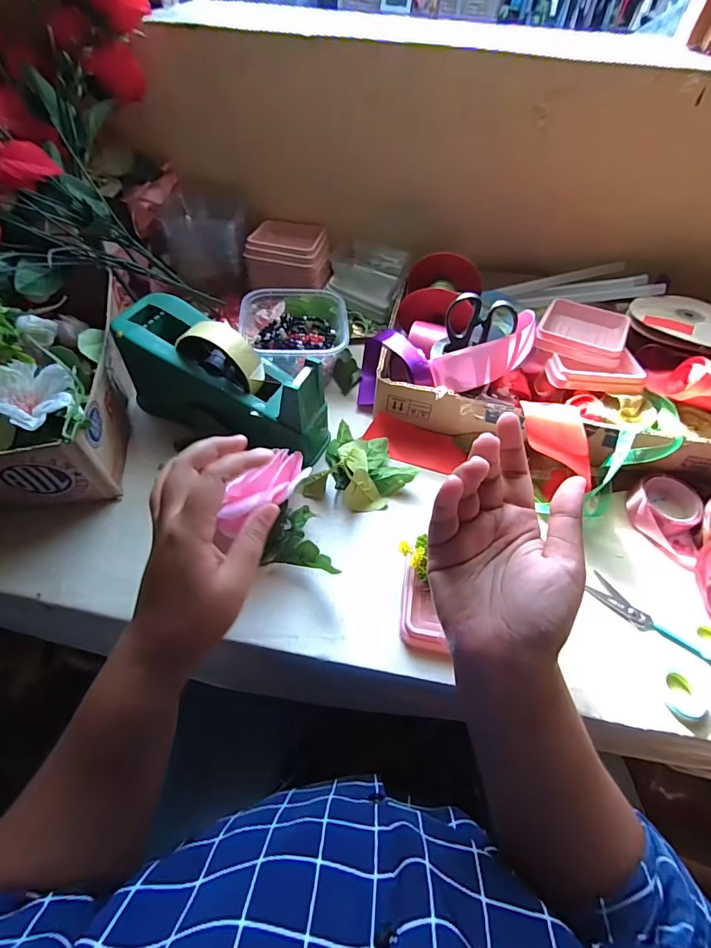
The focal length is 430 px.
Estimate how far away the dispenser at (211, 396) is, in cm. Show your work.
Opposite edges: (112, 332), (329, 432)
Physical size ≈ 23.4 cm
Apparent size = sqrt((329 - 112)^2 + (432 - 332)^2) = 239 px
Depth = focal length * physical size / apparent size = 430 * 23.4 / 239 = 42.1 cm
